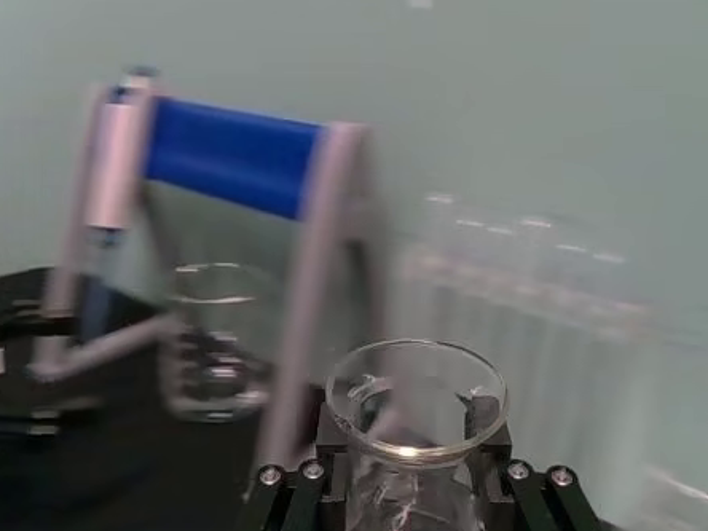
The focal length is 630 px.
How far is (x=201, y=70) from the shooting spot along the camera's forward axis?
0.61 meters

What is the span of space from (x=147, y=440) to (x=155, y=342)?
0.569ft

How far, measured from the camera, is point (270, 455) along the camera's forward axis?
0.45 metres

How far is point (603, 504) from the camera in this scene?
1.504 ft

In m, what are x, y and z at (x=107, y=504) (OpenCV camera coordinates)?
(-0.171, 0.166, 0.456)

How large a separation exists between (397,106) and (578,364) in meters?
0.23

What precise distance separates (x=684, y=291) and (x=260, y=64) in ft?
1.30

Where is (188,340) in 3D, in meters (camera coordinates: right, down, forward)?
(-0.135, 0.061, 0.528)

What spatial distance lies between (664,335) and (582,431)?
0.302 feet

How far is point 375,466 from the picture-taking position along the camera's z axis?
0.15 m

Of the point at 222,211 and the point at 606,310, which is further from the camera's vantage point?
the point at 222,211

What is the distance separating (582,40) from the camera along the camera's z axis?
38.7 cm

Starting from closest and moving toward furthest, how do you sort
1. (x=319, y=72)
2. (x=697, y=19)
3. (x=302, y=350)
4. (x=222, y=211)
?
(x=697, y=19)
(x=302, y=350)
(x=319, y=72)
(x=222, y=211)

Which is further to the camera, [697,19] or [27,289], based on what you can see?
[27,289]

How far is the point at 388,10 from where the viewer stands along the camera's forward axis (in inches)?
18.48

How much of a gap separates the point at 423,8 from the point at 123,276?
0.51 metres

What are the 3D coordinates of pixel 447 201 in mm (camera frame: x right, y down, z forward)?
(63, -43, 416)

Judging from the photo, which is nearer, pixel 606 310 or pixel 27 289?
pixel 606 310

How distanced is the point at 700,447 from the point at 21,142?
0.88 m

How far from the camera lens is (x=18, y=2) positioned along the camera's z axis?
785 millimetres

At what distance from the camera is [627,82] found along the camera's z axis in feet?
1.24

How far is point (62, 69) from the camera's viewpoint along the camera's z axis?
0.76m

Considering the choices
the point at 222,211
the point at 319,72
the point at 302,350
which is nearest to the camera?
the point at 302,350
